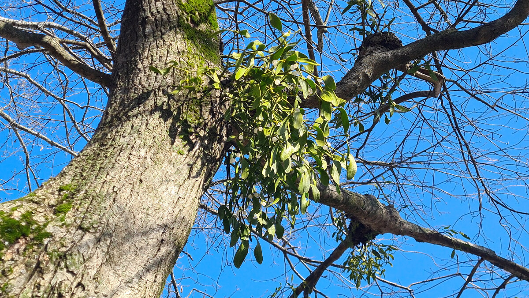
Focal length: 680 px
How much distance separates the camera from the knot on branch at (378, 43)? -> Roughly 1.91 metres
Give an estimate of the distance between the knot on branch at (378, 43) and the cluster of green leaves at (273, 136). -> Roughly 0.62 metres
Range to pixel (31, 248)? -> Roughly 1.14 metres
